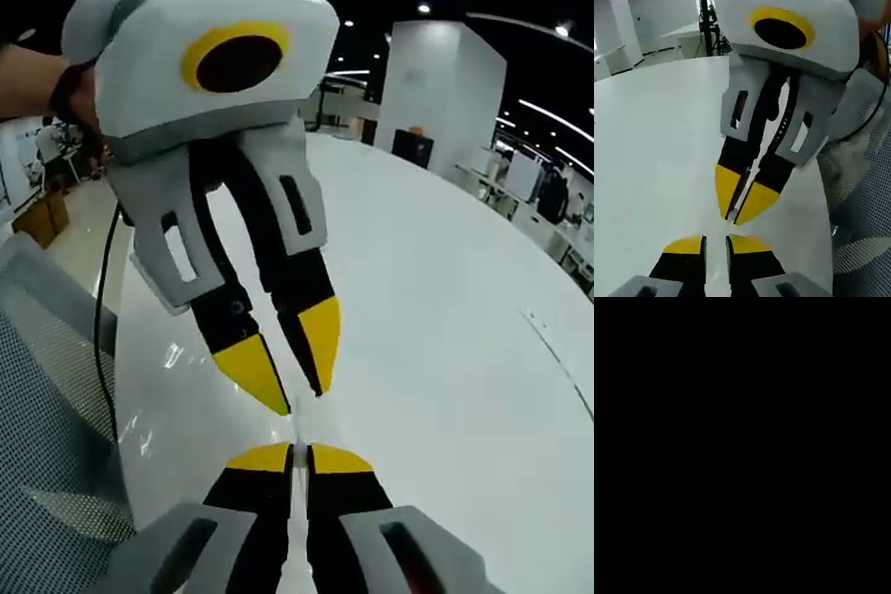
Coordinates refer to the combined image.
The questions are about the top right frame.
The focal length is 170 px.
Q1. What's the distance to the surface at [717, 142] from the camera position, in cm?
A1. around 30.5cm

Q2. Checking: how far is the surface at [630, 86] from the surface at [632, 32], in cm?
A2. around 419.4cm

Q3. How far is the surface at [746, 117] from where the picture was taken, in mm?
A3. around 120mm

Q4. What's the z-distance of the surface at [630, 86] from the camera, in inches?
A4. around 20.3in

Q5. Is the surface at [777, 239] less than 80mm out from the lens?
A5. no

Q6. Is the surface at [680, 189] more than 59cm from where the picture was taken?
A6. no

